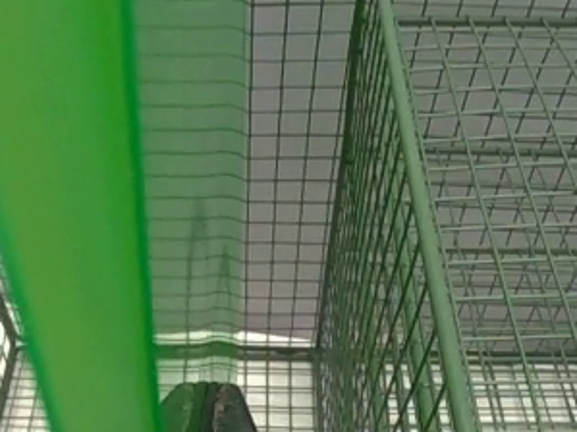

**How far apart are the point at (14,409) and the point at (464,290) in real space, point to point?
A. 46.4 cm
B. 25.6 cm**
B. 25.6 cm

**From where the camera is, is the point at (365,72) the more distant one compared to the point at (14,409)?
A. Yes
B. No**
B. No

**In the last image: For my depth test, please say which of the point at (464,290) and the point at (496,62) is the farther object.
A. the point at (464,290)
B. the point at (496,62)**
A. the point at (464,290)

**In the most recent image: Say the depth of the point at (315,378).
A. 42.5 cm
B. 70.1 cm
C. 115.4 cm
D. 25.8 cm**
A. 42.5 cm

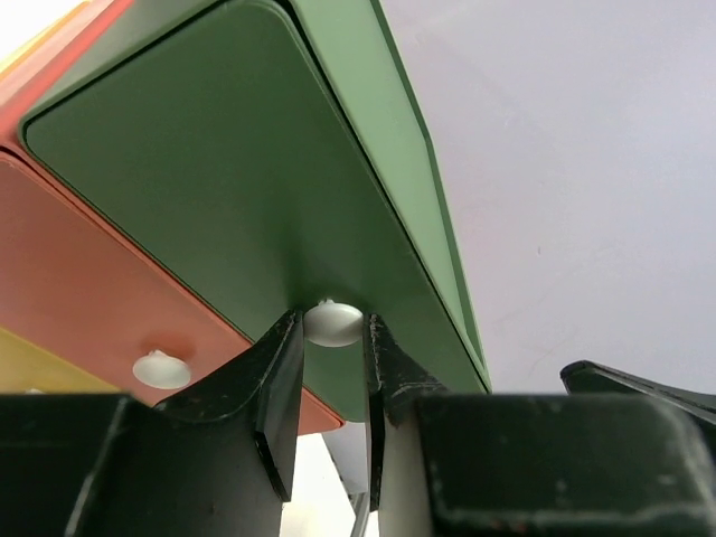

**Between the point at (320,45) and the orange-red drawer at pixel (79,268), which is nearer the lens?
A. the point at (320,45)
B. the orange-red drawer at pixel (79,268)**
A. the point at (320,45)

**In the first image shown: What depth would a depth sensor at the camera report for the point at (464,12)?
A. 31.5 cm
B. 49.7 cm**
A. 31.5 cm

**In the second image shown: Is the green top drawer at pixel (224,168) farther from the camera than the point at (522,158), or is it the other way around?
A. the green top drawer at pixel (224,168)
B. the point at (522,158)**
B. the point at (522,158)

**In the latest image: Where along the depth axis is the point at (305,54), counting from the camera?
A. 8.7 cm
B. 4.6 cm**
A. 8.7 cm

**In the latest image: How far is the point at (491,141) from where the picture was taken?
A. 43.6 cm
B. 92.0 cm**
A. 43.6 cm

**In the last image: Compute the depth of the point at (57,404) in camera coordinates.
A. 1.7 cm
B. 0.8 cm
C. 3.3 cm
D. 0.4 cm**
C. 3.3 cm

